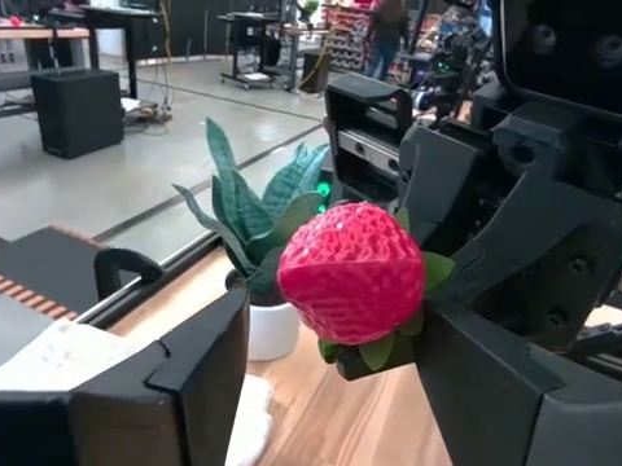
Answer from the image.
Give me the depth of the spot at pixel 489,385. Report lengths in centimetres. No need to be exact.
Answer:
around 7 centimetres
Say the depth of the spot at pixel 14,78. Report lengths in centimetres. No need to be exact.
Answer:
around 332 centimetres
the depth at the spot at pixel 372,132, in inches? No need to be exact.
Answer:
around 7 inches
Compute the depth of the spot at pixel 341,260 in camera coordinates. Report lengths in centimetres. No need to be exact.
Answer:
around 9 centimetres
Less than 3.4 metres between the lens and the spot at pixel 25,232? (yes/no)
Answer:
yes
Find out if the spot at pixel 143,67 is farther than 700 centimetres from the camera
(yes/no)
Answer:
no
